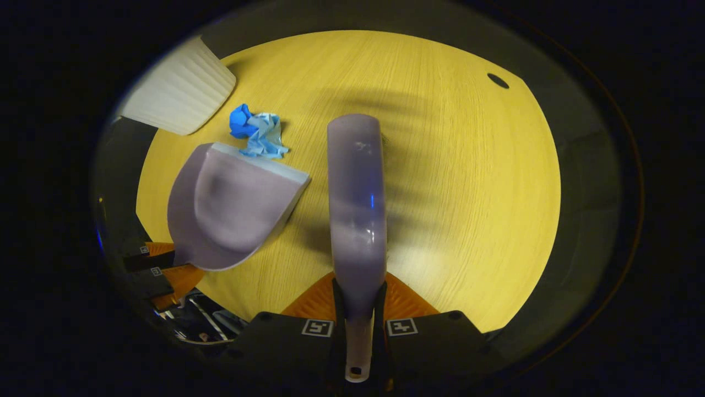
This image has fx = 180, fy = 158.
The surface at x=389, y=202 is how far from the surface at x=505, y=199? 15.3 cm
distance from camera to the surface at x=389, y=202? Around 17.7 cm.
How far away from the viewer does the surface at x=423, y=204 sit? It's 17.4 cm away.
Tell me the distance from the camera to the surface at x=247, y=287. Somewhere near 19.1 cm.
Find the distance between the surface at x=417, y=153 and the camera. I'd say 17.8 cm.
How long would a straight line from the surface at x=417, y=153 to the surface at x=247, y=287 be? Close to 29.9 cm.
